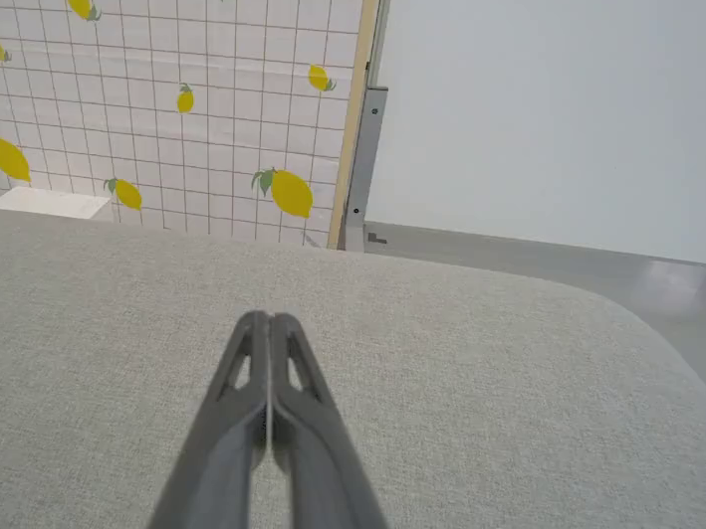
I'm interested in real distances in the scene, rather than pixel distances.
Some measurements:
[INFO] line length the spot at <549, 261> to the spot at <146, 395>: 41 inches.
[INFO] distance the spot at <652, 289> to the spot at <67, 353>: 48 inches.
[INFO] the spot at <571, 374> depth: 14 inches.
[INFO] distance camera to the spot at <603, 393>: 14 inches.
[INFO] viewer distance to the spot at <146, 395>: 10 inches.
[INFO] estimated depth of the spot at <67, 353>: 11 inches.
[INFO] front-most of the spot at <139, 502>, the spot at <549, 261>: The spot at <139, 502>.
